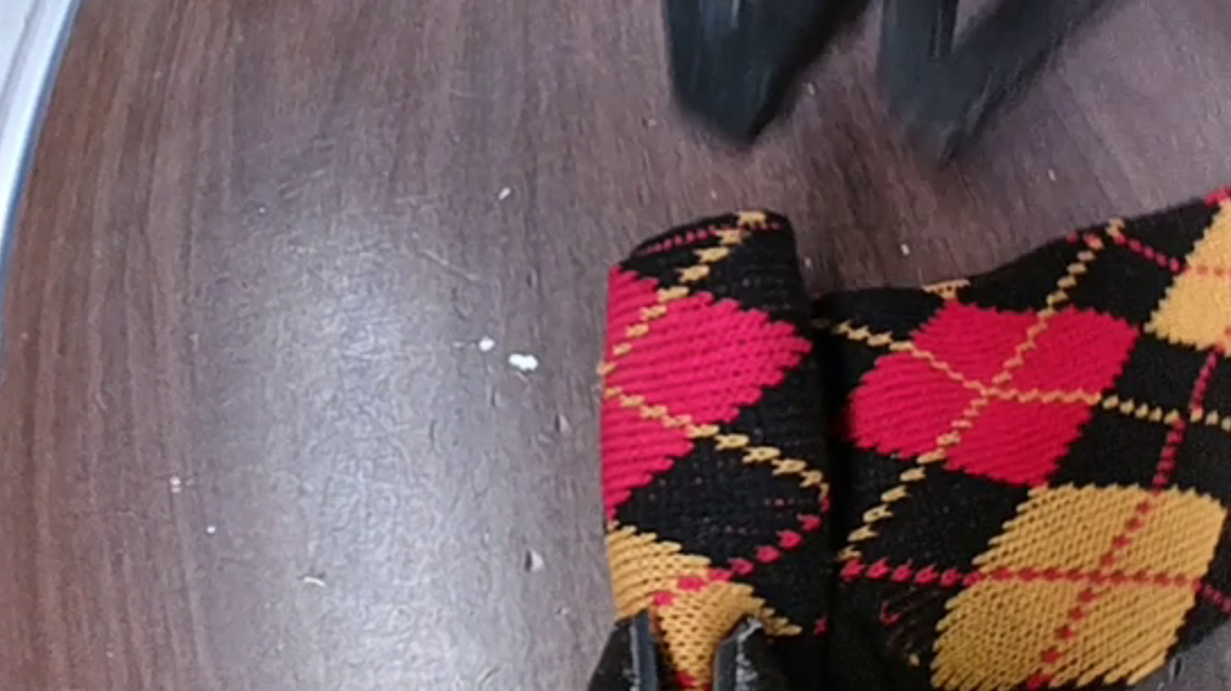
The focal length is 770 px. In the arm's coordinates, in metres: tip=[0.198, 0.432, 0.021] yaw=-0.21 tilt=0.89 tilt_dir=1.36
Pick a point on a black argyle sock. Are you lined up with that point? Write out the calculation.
Black argyle sock: at (1028, 470)
Going straight down, the gripper lands at: (690, 648)
Offset right in the image: about 0.051 m
Offset up in the image: about 0.022 m
Image right, in the arm's axes = (cos(yaw), sin(yaw)) = (cos(-0.21), sin(-0.21)) = (0.978, -0.208)
Image up, in the arm's axes = (-sin(yaw), cos(yaw)) = (0.208, 0.978)
Move = offset right * image right + offset up * image up = 0.051 * (0.978, -0.208) + 0.022 * (0.208, 0.978) = (0.054, 0.011) m
New position = tip + move = (0.198, 0.432) + (0.054, 0.011) = (0.252, 0.443) m
Distance to move = sqrt(0.054^2 + 0.011^2) = 0.055 m
Lined up (within 0.02 m)? 0.055 >= 0.02, so no
